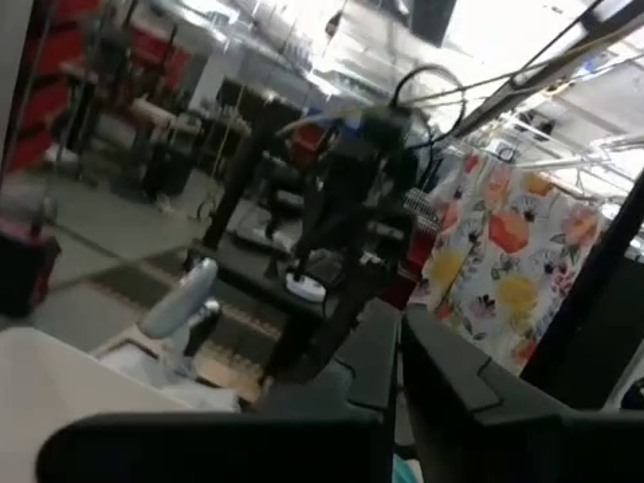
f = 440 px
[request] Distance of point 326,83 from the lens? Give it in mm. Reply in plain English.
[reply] The z-distance from the camera to point 326,83 is 5058 mm.
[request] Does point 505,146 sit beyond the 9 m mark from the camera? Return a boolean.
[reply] False
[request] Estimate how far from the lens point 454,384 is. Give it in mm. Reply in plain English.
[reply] Relative to the camera, point 454,384 sits at a depth of 64 mm.
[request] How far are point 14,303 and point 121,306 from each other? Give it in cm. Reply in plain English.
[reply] A straight line from point 14,303 to point 121,306 would be 58.1 cm long.
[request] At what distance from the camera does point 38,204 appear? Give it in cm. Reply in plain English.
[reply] Point 38,204 has a depth from the camera of 334.5 cm.
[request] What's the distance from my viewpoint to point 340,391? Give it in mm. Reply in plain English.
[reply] The distance from the camera to point 340,391 is 62 mm.
